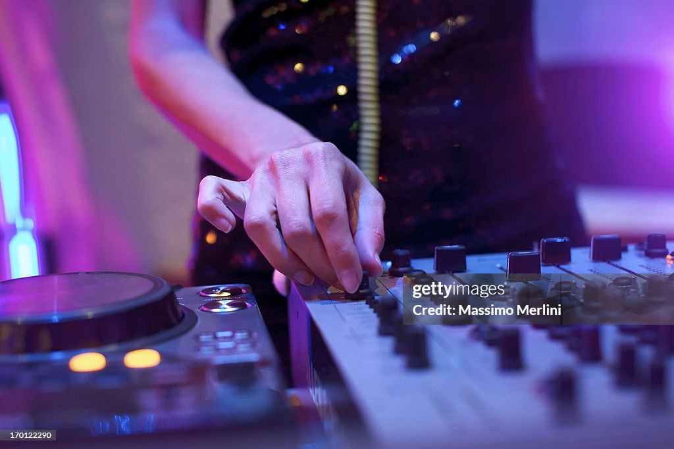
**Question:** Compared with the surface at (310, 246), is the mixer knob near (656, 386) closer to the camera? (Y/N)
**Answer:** Y

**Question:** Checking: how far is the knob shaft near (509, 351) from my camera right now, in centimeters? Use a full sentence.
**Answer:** Measured from the camera, the knob shaft near (509, 351) is 33.0 centimeters away.

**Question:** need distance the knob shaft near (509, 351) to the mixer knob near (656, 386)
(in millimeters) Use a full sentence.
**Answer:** The actual distance between the knob shaft near (509, 351) and the mixer knob near (656, 386) is close to 55 millimeters.

